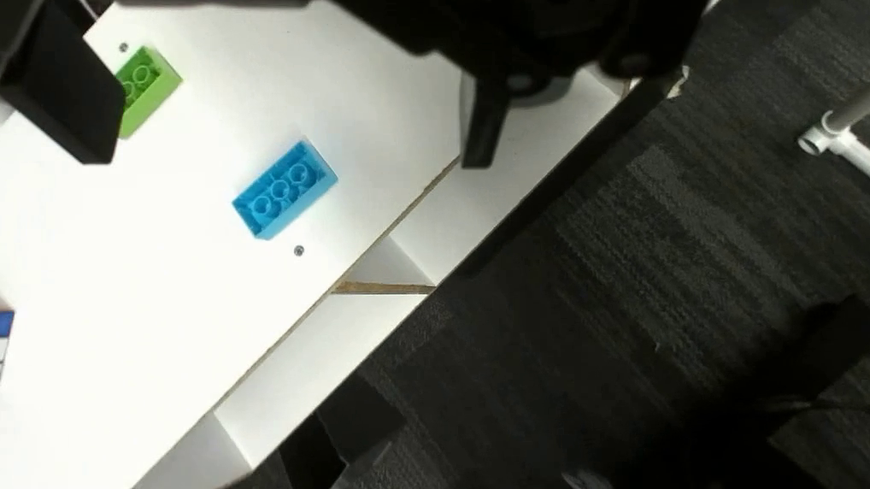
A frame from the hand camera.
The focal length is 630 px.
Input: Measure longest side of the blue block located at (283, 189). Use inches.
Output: 2.7 in
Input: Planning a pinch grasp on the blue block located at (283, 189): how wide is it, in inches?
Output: 1.5 in
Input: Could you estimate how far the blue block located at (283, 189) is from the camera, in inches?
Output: 16.6 in
